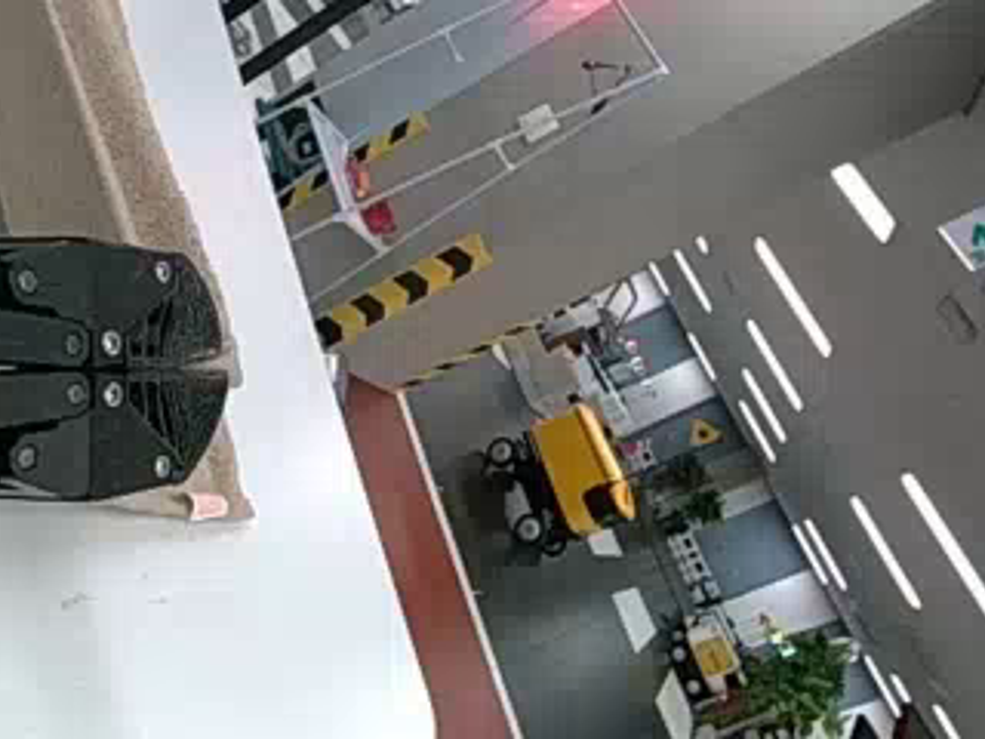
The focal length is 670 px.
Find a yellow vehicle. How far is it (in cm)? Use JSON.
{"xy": [555, 469], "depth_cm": 413.3}
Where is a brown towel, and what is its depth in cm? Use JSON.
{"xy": [78, 155], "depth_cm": 33.7}
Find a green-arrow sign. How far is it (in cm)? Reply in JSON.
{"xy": [983, 232], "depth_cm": 262.4}
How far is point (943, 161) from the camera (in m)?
2.946
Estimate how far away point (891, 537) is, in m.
6.958
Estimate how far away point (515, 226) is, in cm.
236.2
